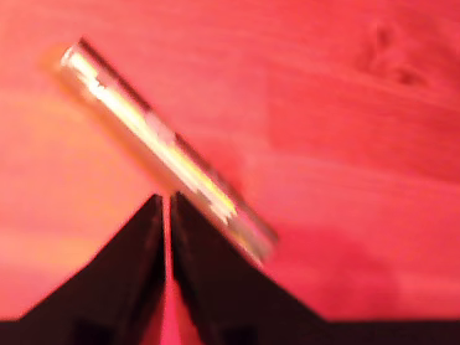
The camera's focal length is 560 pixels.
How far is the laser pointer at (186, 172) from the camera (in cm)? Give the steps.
Physical span ≈ 11.4 cm
Endpoints: (65, 50), (269, 255)
Span in the image = √((269 − 65)² + (255 − 50)²) = 289 px
Distance = focal length × physical span ÷ span in the image = 560 × 11.4 ÷ 289 = 22.1 cm
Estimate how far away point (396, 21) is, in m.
0.310
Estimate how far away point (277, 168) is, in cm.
25.1
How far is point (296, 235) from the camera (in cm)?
24.6
